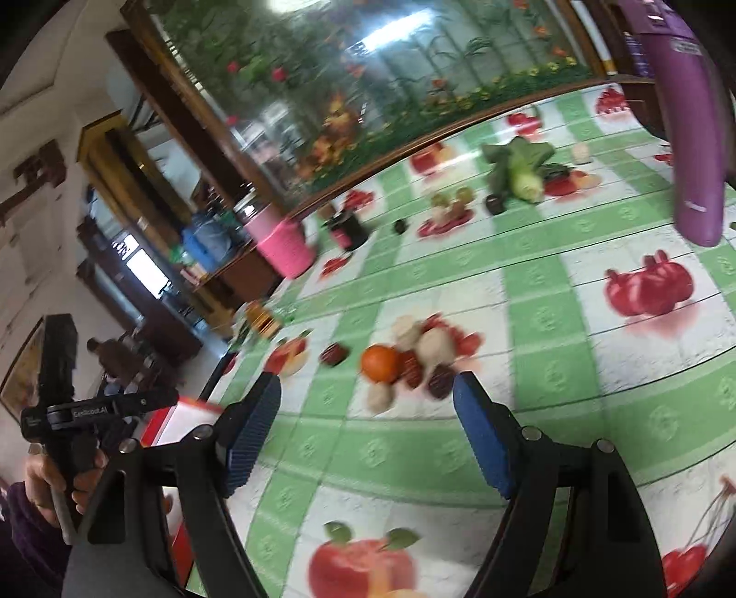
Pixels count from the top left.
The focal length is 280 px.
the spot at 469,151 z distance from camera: 0.427 metres.
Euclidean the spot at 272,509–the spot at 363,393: 0.132 metres.
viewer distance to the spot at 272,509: 0.179 metres.
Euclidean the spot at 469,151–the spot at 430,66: 0.857 metres.
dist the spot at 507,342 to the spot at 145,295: 3.985 metres.
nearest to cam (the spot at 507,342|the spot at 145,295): The spot at 507,342.
